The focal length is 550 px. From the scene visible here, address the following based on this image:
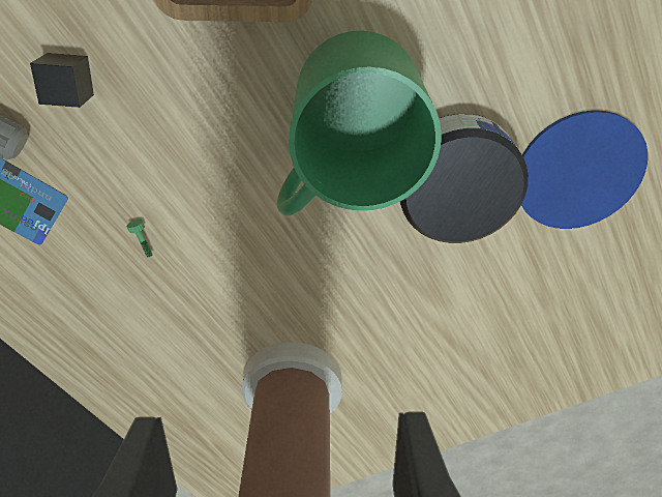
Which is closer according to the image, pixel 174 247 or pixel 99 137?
pixel 99 137

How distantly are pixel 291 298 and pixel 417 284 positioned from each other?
0.343ft

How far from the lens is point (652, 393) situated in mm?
1601

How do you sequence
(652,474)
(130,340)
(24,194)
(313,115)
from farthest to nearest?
(652,474) > (130,340) > (24,194) > (313,115)

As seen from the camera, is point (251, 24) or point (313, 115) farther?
point (313, 115)

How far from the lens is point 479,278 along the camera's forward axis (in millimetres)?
443

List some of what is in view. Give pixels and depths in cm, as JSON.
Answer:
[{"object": "mug", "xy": [359, 126], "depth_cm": 36.8}, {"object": "block", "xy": [62, 80], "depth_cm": 33.0}, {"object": "can", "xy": [469, 182], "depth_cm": 35.7}, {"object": "bolt", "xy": [138, 229], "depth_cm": 40.4}, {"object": "coaster", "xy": [583, 169], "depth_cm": 38.6}]

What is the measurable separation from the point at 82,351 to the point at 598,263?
1.456 feet

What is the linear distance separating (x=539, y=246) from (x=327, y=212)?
0.168 m

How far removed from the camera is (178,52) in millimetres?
345

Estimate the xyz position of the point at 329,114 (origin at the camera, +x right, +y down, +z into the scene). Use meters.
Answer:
(-0.001, -0.089, 0.363)

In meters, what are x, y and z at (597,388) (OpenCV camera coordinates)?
(0.250, 0.132, 0.515)

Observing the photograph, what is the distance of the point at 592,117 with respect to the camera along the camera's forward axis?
0.365m

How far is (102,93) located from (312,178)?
15.9 centimetres

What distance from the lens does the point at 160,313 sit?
0.463 metres

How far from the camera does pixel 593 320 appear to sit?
46.8cm

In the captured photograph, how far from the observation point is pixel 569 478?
71.95 inches

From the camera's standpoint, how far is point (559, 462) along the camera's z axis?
1778mm
